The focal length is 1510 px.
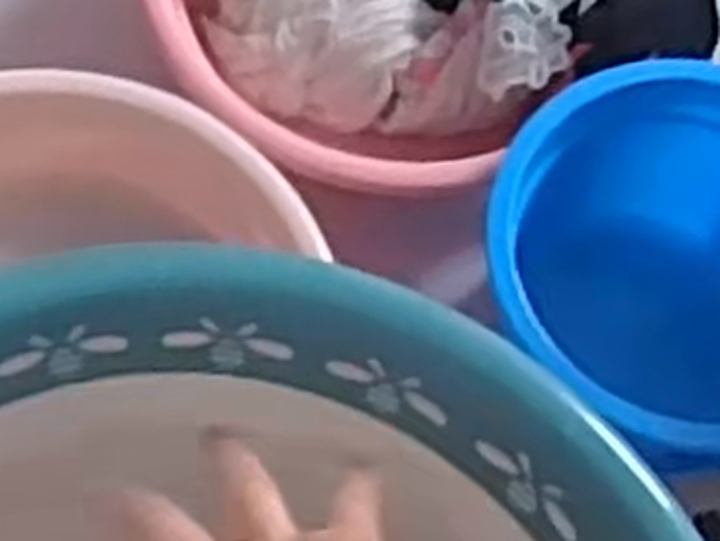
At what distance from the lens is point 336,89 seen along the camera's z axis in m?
0.887

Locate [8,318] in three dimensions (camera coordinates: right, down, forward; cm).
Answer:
(-11.6, 1.6, 49.3)

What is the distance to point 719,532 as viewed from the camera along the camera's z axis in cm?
83.0

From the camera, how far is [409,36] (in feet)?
2.906

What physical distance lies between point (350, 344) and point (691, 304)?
1.483ft

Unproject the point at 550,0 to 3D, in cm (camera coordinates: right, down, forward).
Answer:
(10.6, -15.1, 84.9)

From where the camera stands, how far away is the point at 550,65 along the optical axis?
0.845 metres

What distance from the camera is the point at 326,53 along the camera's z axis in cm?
87.9

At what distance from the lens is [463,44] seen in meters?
0.889

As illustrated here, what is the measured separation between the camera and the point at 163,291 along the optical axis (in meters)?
0.501

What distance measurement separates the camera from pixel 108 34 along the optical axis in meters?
1.037

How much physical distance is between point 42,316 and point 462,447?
0.148m

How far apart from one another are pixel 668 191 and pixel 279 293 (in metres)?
0.448

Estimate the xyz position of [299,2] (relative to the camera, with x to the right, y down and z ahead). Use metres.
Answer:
(-0.035, -0.154, 0.866)

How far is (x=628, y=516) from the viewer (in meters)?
0.481
